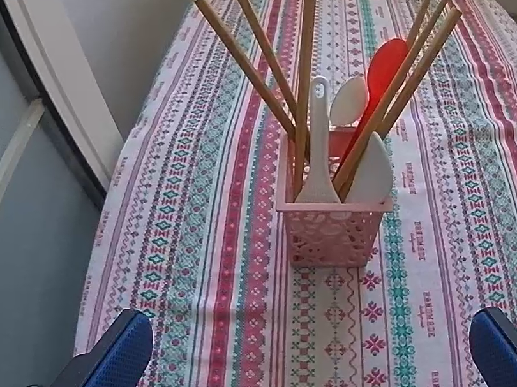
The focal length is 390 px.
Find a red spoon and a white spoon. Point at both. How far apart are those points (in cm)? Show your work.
Red spoon: pixel (386, 61), depth ≈ 25.9 cm
White spoon: pixel (350, 98), depth ≈ 26.8 cm
Offset in the image plane ≈ 3.6 cm
Depth offset = 26.8 − 25.9 = 0.9 cm
Distance = √(offset in the image plane² + depth offset²) = √(3.6² + 0.9²) = 3.7 cm
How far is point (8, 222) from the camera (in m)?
0.251
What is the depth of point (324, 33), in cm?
55.6
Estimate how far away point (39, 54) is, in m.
0.266
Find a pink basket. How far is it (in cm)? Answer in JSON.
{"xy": [326, 234], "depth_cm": 29.2}
